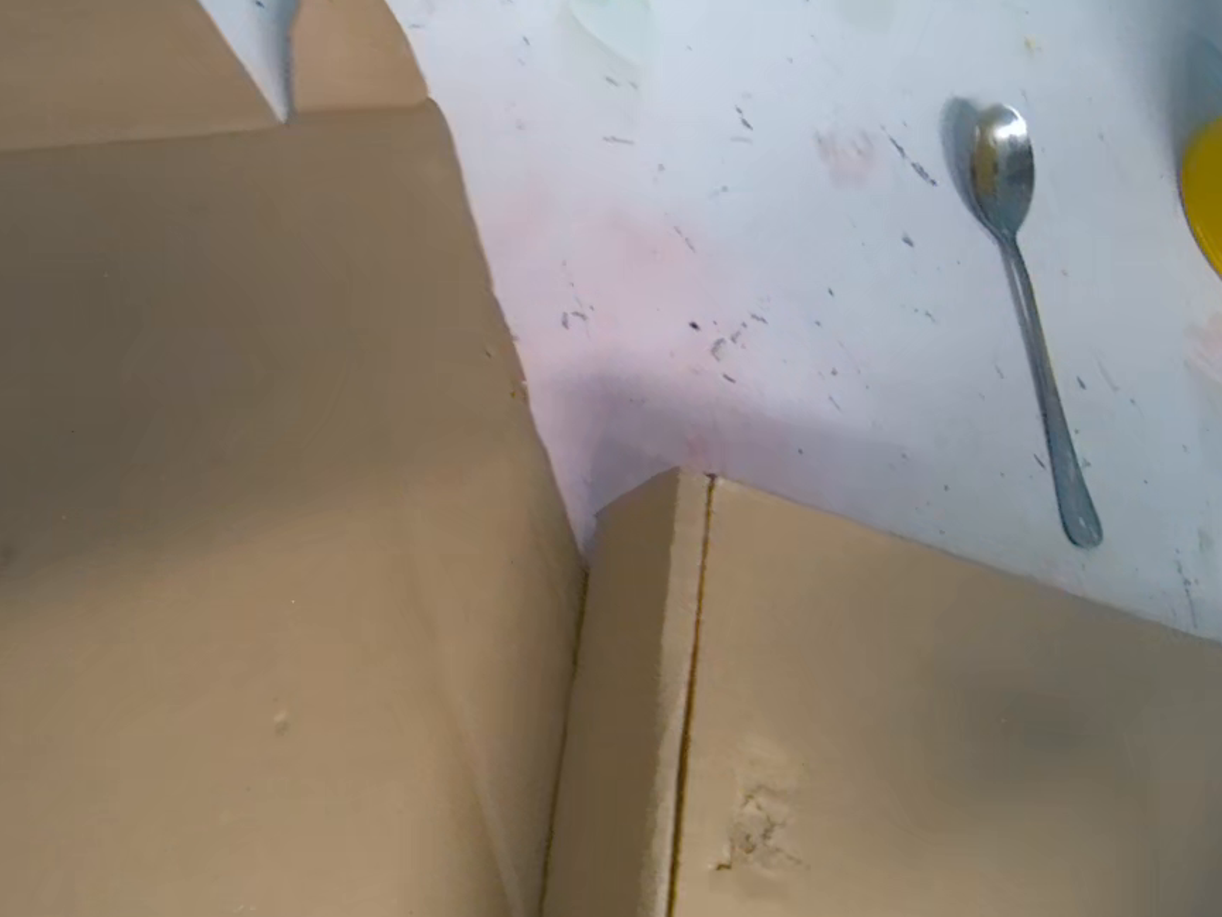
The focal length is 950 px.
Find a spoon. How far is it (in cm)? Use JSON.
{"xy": [1002, 150], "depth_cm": 37.9}
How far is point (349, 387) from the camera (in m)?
0.270
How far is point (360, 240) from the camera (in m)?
0.282
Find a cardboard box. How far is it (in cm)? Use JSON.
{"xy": [909, 774], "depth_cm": 24.1}
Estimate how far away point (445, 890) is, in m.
0.246
